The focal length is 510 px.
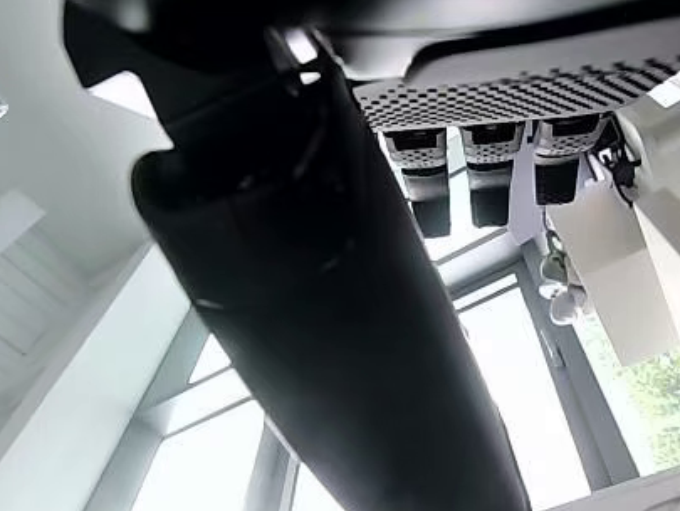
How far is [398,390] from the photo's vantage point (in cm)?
6.2

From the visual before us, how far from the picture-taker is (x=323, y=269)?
5.6cm

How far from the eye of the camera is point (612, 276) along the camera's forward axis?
727 millimetres

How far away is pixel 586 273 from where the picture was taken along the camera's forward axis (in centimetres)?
75.7

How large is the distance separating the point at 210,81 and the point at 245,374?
0.106 feet

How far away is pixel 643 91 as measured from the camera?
0.069 metres

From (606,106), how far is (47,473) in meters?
2.554

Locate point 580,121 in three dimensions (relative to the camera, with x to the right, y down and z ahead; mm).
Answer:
(75, -42, 153)

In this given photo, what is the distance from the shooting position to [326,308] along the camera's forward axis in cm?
5.8

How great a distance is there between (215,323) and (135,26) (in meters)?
0.030

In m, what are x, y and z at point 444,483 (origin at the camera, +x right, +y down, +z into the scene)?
(0.014, 0.032, 0.067)

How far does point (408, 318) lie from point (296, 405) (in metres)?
0.018

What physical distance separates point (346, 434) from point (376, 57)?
45 mm

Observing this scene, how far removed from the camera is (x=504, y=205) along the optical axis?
19.5 centimetres

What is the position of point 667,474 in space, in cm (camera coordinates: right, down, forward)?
(56.8, 38.0, 78.4)

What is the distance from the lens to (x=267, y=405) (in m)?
0.064

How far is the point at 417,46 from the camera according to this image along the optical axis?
0.184 ft
